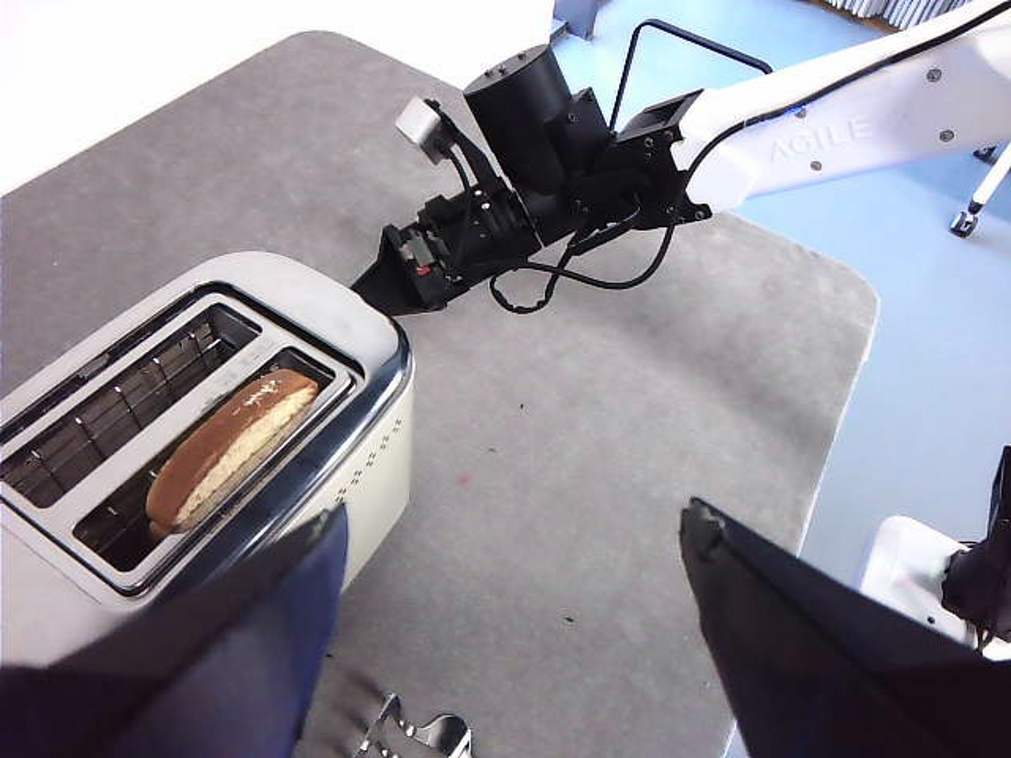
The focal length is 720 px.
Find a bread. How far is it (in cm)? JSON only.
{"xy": [264, 411], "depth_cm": 34.9}
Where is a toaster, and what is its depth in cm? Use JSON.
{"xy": [89, 430], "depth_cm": 38.4}
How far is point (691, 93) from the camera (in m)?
0.440
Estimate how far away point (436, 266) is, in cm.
50.2
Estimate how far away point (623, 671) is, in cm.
49.7
